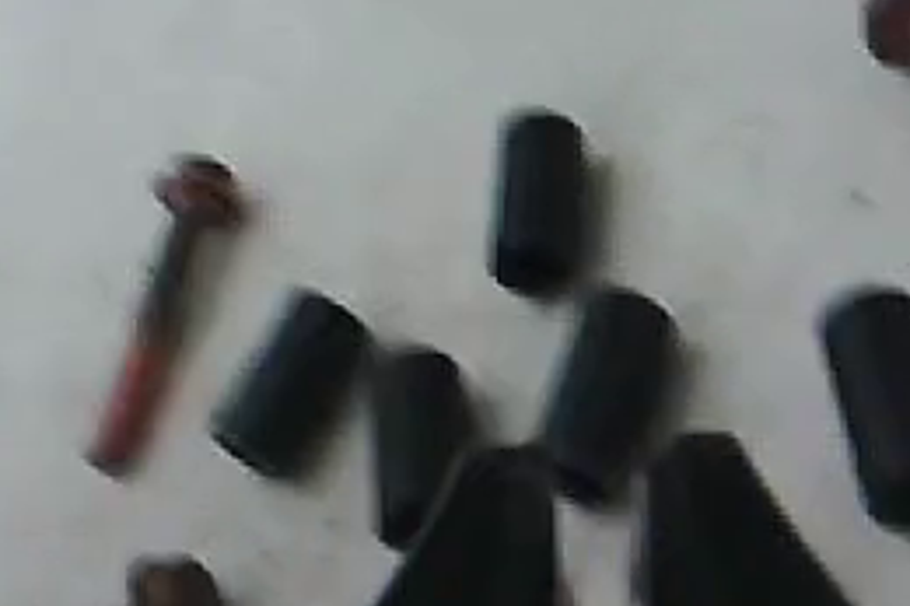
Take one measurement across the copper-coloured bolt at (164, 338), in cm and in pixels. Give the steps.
Actual size ≈ 7.2 cm
Endpoints: (135, 459), (209, 159)
Size in the image = √((209 − 135)² + (459 − 159)²) = 309 px
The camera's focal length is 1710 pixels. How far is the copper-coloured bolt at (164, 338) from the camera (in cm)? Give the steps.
Distance = focal length × actual size ÷ size in the image = 1710 × 7.2 ÷ 309 = 39.8 cm
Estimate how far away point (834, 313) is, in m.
0.28
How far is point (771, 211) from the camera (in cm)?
32.2
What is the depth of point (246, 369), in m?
0.34
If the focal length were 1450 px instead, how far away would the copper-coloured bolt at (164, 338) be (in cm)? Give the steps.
Distance = focal length × actual size ÷ size in the image = 1450 × 7.2 ÷ 309 = 33.8 cm
